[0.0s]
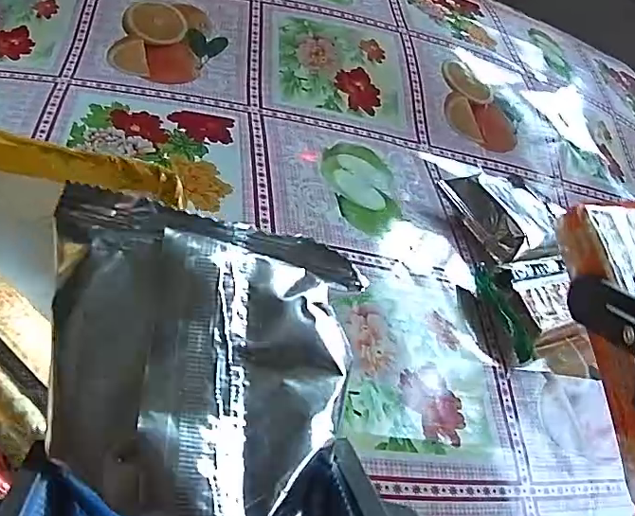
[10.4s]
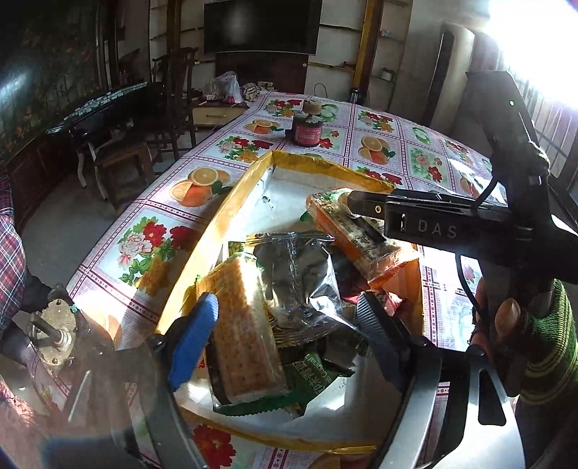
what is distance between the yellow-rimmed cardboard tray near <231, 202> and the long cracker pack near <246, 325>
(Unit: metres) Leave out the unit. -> 0.125
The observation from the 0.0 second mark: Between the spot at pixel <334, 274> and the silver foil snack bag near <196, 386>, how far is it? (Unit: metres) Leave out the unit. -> 0.040
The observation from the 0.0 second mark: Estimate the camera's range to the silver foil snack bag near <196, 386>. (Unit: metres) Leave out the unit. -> 0.097
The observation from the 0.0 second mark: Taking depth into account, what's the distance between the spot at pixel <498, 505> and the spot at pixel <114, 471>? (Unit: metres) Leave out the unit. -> 0.196
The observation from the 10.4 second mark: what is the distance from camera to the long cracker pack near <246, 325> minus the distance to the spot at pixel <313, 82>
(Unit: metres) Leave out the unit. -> -1.780
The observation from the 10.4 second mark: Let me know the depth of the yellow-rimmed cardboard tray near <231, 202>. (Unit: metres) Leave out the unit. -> 0.207
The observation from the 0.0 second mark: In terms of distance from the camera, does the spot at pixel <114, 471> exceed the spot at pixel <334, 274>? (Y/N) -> N
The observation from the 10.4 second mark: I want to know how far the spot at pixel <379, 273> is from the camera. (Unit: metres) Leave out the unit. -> 0.165
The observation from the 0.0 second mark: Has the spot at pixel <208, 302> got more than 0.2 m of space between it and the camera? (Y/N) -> N
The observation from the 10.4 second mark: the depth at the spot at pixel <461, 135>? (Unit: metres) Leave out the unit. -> 1.389
